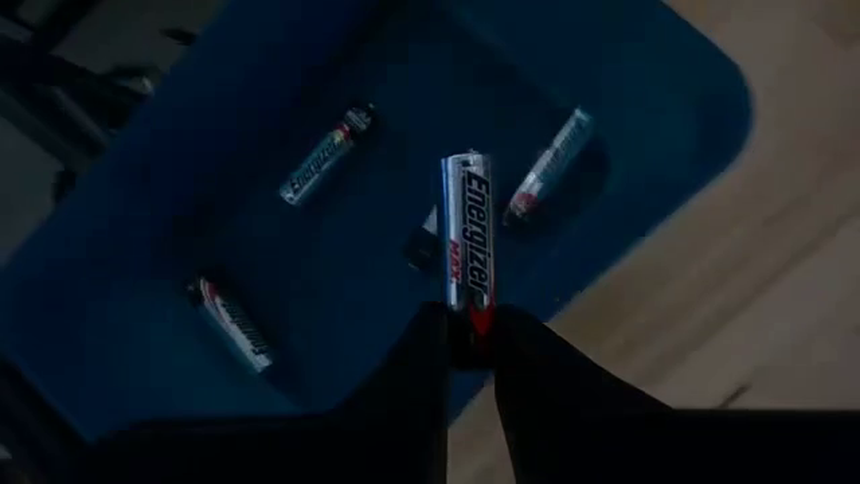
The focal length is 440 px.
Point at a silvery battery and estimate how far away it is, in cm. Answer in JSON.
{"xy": [466, 179], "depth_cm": 9.4}
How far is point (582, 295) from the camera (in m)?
0.158
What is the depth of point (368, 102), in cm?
16.3
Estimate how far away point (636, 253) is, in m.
0.155
